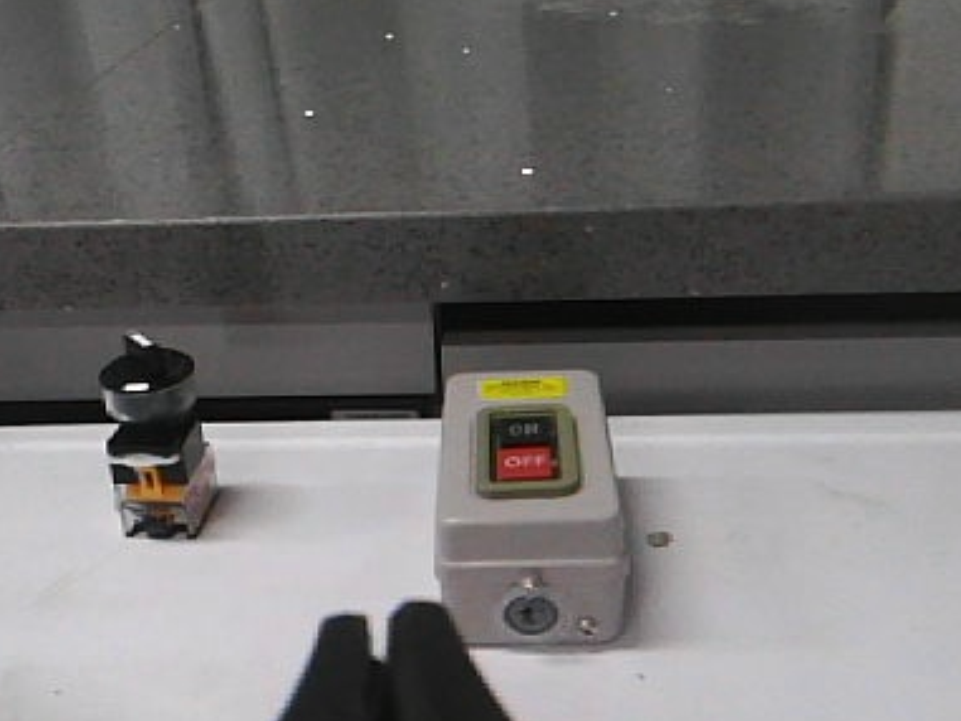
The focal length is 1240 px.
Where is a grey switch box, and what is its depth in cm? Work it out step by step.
Location: (528, 505)
Edge pixels: (437, 507), (619, 507)
Size in the image = 619 − 437 = 182 px
Actual size ≈ 5.5 cm
Depth = focal length × actual size ÷ size in the image = 1240 × 5.5 ÷ 182 = 37.5 cm
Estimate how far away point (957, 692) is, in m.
0.36
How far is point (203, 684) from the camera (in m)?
0.39
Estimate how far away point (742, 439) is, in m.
0.50
